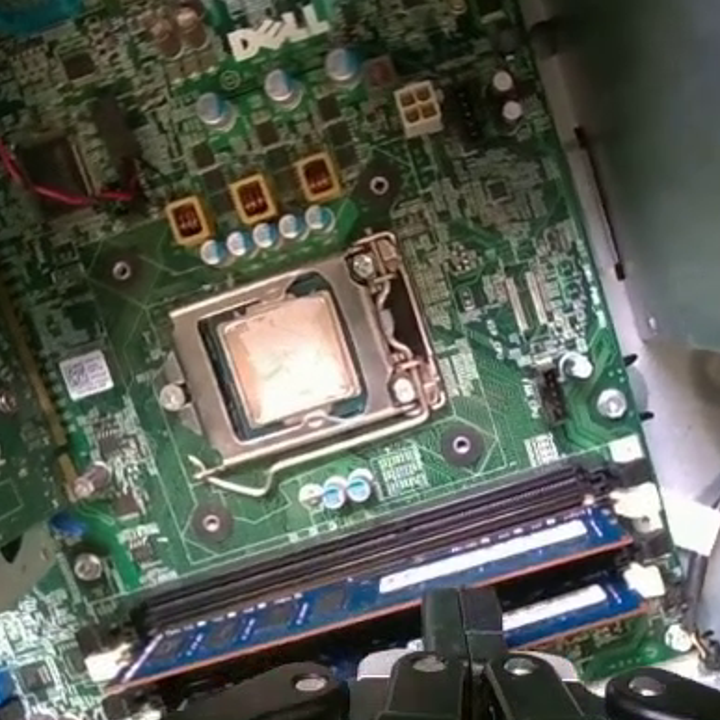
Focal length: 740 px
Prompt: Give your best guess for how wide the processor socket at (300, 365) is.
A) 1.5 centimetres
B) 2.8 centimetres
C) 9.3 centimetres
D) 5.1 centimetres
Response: D) 5.1 centimetres

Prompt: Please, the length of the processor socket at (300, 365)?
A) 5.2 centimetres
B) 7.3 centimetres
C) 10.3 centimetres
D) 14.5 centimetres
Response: B) 7.3 centimetres

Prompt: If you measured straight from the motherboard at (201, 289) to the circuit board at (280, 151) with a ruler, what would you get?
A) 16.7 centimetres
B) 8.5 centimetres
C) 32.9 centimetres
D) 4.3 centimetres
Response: D) 4.3 centimetres

